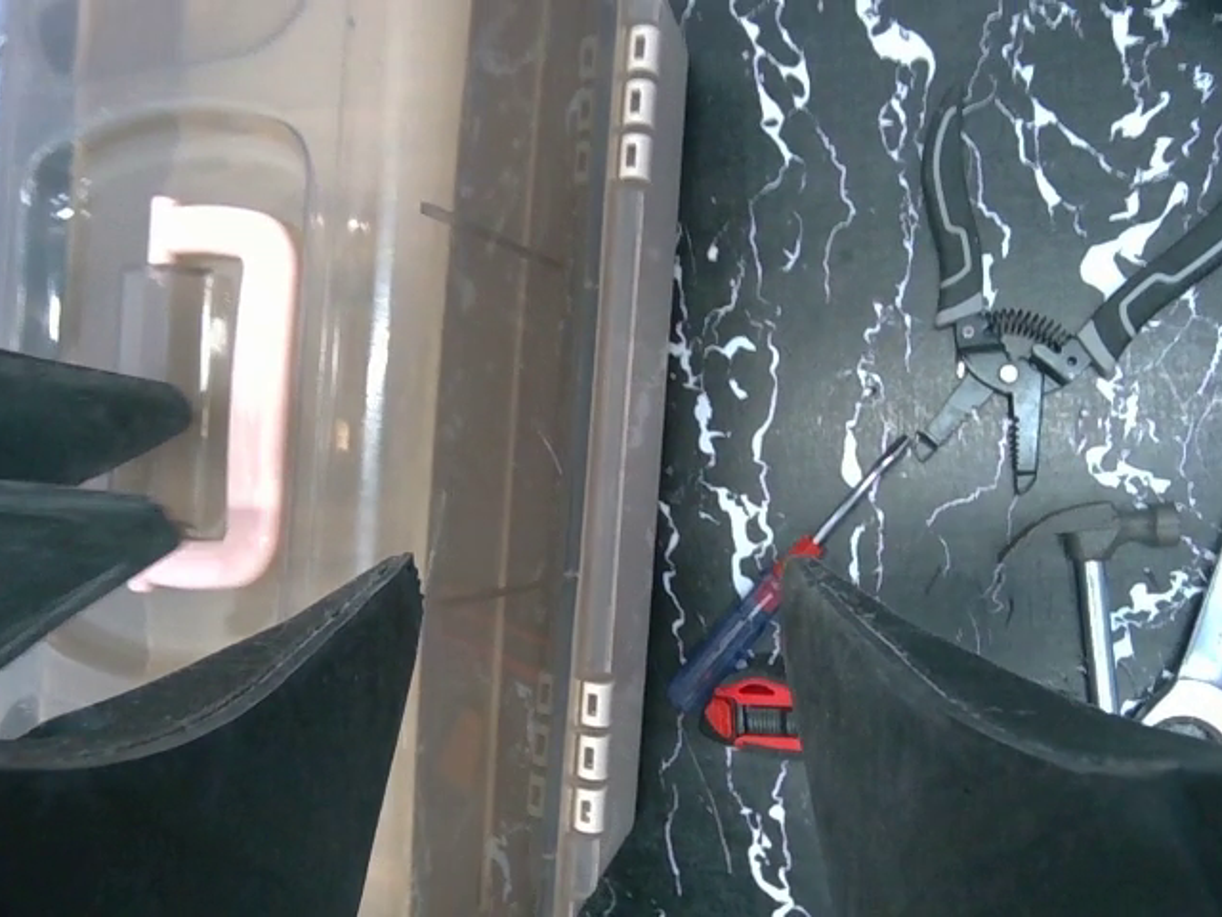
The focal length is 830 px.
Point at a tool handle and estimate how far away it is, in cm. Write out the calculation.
Location: (951, 214)
Edges: (941, 101), (961, 316)
Size in the image = √((961 − 941)² + (316 − 101)²) = 216 px
Real size ≈ 9.5 cm
Distance = focal length × real size / size in the image = 830 × 9.5 / 216 = 36.5 cm
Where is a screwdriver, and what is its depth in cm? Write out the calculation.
Location: (743, 625)
Edges: (676, 707), (890, 445)
Size in the image = √((890 − 676)² + (707 − 445)²) = 338 px
Real size ≈ 15.7 cm
Distance = focal length × real size / size in the image = 830 × 15.7 / 338 = 38.6 cm
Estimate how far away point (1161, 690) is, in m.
0.32
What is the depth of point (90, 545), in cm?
17.5
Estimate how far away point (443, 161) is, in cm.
23.3
